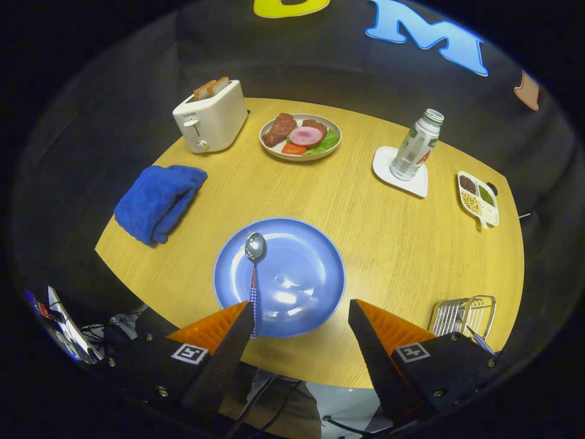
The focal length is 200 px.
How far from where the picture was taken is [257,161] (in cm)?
45.8

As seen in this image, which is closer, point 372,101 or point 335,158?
point 335,158

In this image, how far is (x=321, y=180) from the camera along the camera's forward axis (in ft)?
1.365

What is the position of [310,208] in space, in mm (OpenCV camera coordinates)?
(34, -23, 378)

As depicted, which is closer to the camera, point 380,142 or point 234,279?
point 234,279

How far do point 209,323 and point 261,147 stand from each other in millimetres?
484

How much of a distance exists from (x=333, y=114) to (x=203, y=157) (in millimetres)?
440

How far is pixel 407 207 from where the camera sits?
366mm

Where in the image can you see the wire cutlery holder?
(463, 314)

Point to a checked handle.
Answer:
[479, 341]

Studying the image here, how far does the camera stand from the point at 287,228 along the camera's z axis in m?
0.335

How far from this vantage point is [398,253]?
31.5cm

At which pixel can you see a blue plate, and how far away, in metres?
(300, 268), 0.307 metres

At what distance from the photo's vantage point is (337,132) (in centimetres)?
47.4

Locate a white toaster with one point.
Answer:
(209, 117)

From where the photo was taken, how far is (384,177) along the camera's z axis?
40.3 cm

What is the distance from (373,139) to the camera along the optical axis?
0.498 m

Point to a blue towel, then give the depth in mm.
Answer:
[158,201], 323 mm

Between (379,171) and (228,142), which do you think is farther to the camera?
(228,142)

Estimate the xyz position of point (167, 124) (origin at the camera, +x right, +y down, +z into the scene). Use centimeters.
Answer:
(-59.2, -51.2, 69.5)

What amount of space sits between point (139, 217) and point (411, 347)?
1.444 feet

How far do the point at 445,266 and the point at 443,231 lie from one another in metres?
0.087

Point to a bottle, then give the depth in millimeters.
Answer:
(417, 145), 305 millimeters
